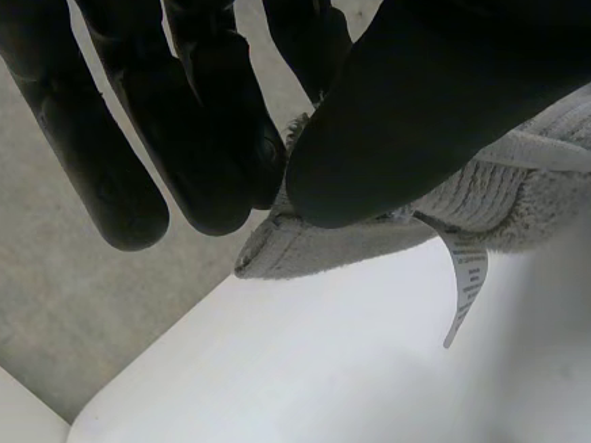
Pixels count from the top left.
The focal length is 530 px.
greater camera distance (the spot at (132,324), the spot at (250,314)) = the spot at (132,324)
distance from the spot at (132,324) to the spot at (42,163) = 24.1 centimeters
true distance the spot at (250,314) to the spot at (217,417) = 14.0 centimeters
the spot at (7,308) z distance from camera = 67.2 centimeters
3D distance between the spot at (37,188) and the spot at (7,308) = 16.2 centimeters
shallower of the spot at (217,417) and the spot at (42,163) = the spot at (217,417)
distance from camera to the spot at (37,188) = 66.0 centimeters
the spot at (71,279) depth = 68.7 centimeters
